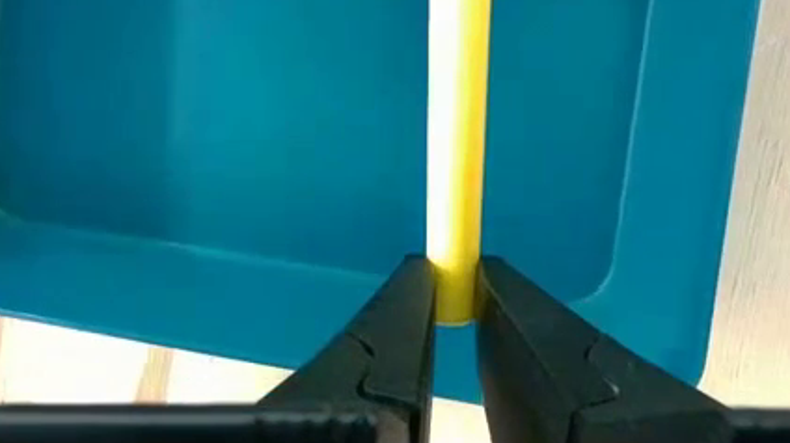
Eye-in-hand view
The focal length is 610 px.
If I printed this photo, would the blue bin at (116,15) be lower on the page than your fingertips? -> no
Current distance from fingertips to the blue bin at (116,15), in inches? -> around 7.1 inches
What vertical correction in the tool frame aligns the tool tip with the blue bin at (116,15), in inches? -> up: 1.5 inches
